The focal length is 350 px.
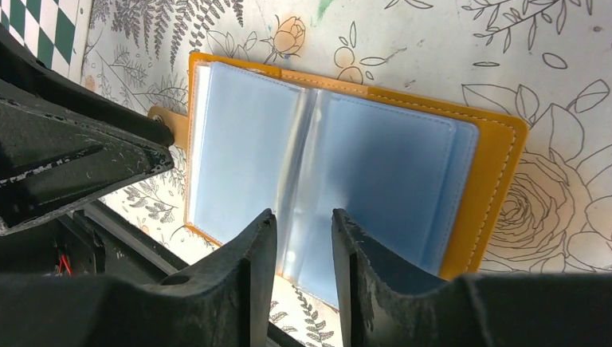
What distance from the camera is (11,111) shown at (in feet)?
0.495

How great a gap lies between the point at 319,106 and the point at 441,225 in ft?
0.225

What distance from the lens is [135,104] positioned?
0.250 metres

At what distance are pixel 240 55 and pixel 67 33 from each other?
0.218 m

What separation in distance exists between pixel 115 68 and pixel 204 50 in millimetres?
108

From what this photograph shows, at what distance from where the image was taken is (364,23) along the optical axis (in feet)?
0.452

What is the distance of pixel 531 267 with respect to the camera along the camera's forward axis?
11.5cm

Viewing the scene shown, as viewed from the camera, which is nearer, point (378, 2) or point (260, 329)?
point (260, 329)

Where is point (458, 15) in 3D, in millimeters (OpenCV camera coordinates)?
(52, -54, 117)

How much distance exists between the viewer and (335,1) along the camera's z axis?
144mm

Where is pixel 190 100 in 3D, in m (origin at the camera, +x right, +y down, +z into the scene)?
(-0.067, -0.043, 0.200)

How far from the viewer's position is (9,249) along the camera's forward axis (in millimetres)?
324

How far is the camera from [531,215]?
0.113 m

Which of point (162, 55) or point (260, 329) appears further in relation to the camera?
point (162, 55)

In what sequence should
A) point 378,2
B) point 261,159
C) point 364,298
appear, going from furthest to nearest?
point 261,159, point 378,2, point 364,298

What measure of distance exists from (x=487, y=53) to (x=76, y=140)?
181 millimetres

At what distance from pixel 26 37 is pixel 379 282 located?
0.451 meters

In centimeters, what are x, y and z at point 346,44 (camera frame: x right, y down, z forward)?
(1.7, -5.4, 14.4)

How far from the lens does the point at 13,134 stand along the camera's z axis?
0.155 m

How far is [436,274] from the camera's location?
5.11 inches

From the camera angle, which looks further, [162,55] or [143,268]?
[143,268]

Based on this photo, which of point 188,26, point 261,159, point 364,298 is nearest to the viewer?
point 364,298

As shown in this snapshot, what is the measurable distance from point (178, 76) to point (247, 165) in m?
0.086
